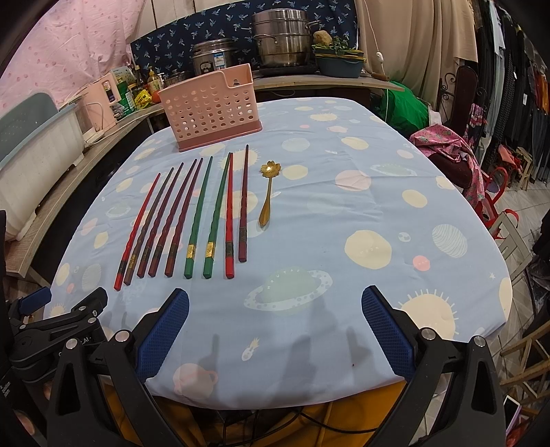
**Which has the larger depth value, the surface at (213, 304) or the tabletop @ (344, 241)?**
The tabletop @ (344, 241).

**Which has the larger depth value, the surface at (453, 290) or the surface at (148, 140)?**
The surface at (148, 140).

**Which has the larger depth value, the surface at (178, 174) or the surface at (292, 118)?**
The surface at (292, 118).

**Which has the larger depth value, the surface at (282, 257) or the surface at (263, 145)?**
The surface at (263, 145).

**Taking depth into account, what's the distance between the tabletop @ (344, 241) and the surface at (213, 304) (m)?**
0.134 m.

